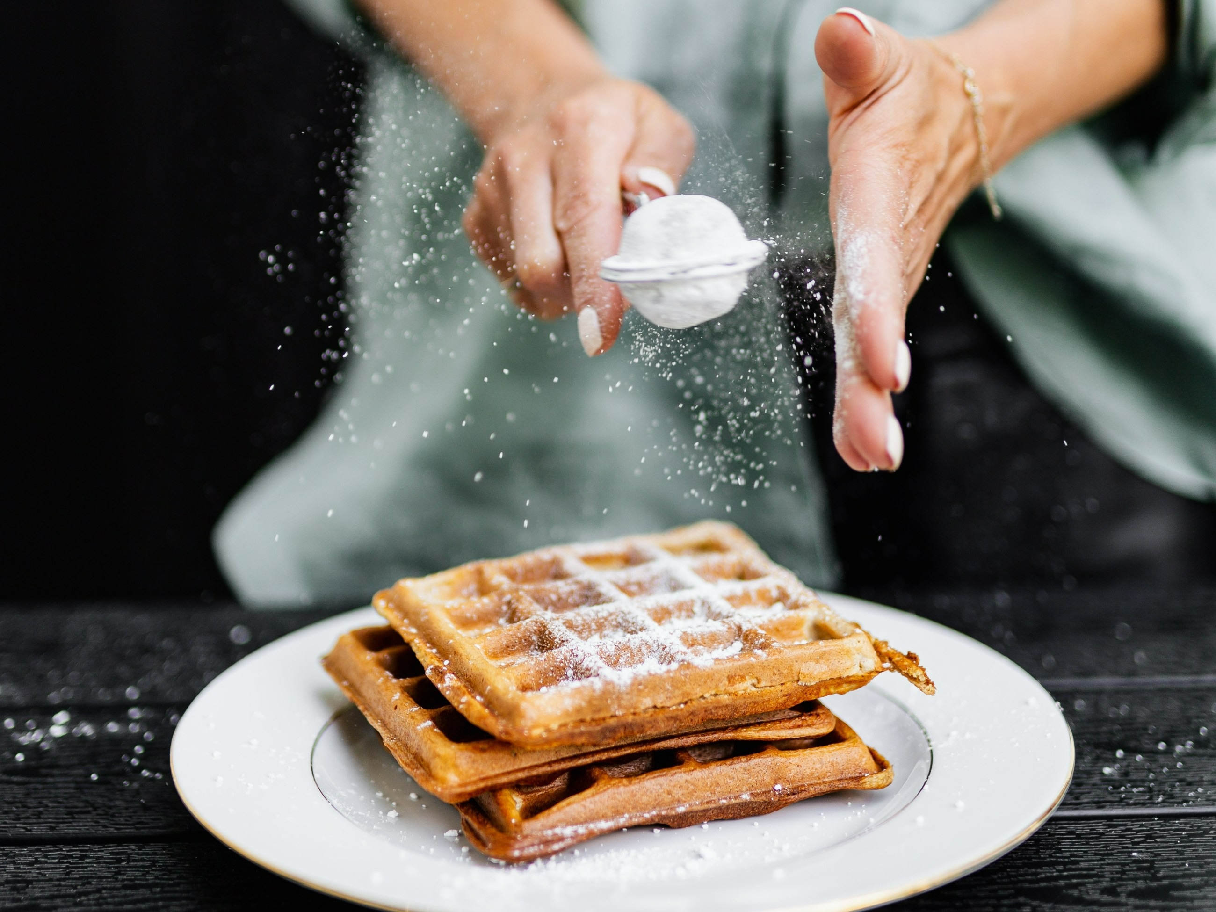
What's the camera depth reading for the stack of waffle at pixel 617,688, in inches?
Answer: 15.8 inches
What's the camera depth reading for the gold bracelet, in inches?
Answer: 20.4 inches
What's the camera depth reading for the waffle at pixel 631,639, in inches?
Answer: 17.0 inches
